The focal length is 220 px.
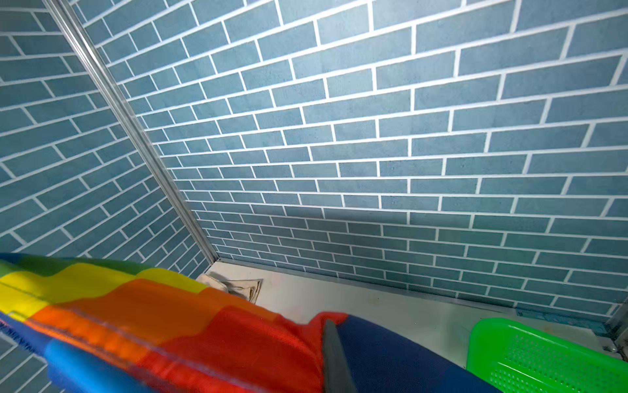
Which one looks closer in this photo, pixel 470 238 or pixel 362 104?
pixel 362 104

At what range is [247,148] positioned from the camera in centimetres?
58.4

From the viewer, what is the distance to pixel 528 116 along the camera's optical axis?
0.338m

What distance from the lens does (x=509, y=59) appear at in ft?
1.023

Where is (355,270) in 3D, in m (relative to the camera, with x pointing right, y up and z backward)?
(0.116, -0.196, -0.699)

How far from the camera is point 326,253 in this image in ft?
2.317

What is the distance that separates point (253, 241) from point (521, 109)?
774 millimetres

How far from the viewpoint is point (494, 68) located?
1.059 ft

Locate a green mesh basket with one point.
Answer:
[543,357]

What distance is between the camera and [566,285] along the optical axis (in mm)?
472

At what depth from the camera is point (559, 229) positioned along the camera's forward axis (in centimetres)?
41.1

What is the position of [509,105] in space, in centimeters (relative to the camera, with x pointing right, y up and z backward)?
(29.3, 14.3, -34.0)

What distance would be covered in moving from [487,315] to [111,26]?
1.114 metres

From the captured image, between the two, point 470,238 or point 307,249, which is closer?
point 470,238

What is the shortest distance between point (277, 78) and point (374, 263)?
0.516 metres

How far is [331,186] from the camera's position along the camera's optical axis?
55.6cm

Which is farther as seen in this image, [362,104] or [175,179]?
[175,179]

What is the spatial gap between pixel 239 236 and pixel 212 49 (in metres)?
0.556
